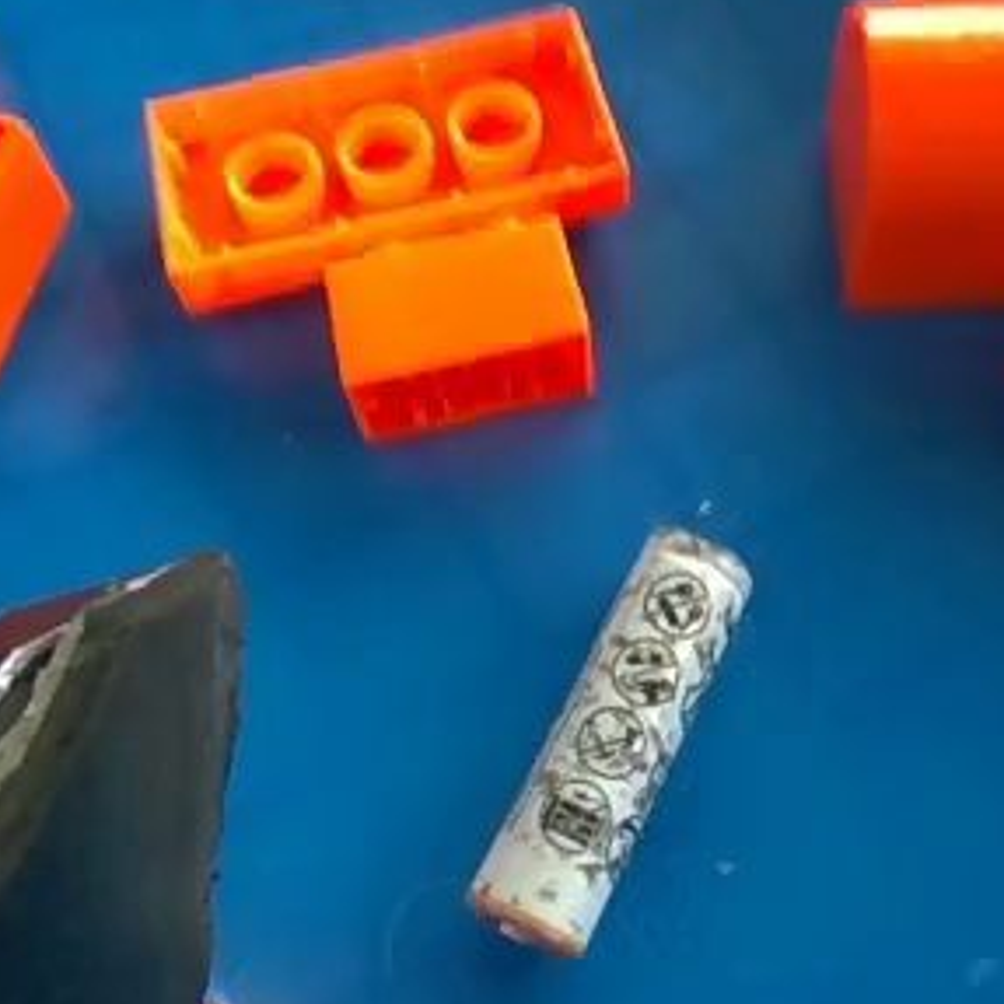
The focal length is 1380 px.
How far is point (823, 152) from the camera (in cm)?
19.4
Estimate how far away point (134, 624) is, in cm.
7.9
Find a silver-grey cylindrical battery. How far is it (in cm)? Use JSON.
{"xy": [568, 837], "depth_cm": 14.4}
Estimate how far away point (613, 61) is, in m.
0.205
